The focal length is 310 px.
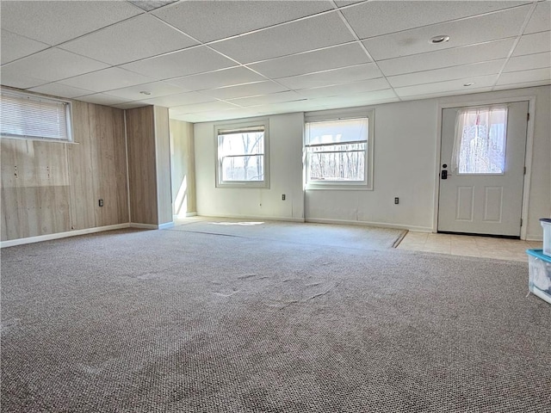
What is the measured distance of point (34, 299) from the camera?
239cm

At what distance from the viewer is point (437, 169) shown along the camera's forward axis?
501cm

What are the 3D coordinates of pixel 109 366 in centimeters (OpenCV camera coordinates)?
(-82, 80, 154)

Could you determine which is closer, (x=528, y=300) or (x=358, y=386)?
(x=358, y=386)

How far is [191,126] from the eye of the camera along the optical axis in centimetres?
720

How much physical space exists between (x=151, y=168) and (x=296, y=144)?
2751 mm

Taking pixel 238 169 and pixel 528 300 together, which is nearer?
pixel 528 300

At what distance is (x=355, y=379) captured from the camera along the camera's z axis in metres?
1.43

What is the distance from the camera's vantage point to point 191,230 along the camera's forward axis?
17.7ft

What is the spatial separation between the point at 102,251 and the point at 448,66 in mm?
4641

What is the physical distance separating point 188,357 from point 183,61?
112 inches

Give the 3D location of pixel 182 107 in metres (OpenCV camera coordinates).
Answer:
(-1.66, -1.77, 5.52)

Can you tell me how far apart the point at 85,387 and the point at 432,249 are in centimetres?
387

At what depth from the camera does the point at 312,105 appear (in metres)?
5.41

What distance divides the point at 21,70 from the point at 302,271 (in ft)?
12.6

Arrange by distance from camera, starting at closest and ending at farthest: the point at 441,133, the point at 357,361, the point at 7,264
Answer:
the point at 357,361, the point at 7,264, the point at 441,133

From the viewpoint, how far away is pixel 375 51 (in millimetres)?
2982

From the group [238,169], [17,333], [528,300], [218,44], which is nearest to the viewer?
[17,333]

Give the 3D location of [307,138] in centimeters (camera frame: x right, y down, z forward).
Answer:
(63, -133, 609)

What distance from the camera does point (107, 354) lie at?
166 cm

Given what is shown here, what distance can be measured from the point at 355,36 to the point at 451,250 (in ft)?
9.20

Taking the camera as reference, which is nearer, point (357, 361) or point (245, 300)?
point (357, 361)

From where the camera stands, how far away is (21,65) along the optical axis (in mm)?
3334
